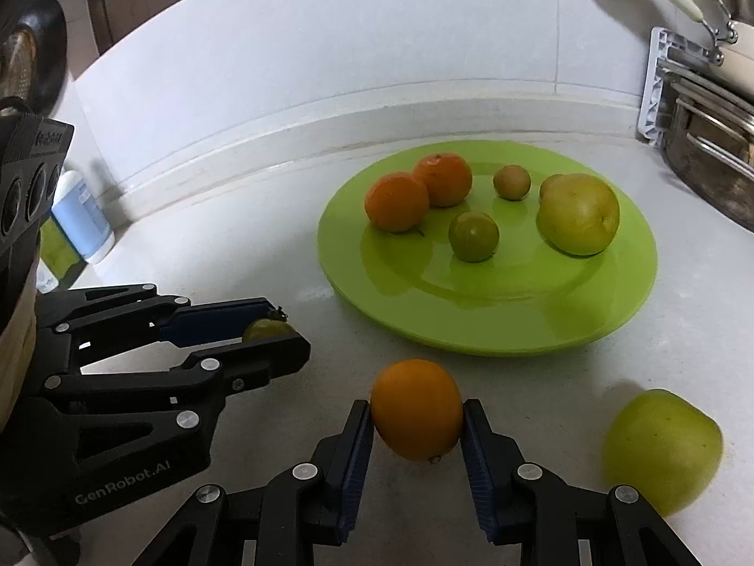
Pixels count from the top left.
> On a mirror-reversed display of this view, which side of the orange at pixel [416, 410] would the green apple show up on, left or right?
left
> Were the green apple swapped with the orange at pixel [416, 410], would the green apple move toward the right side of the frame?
no
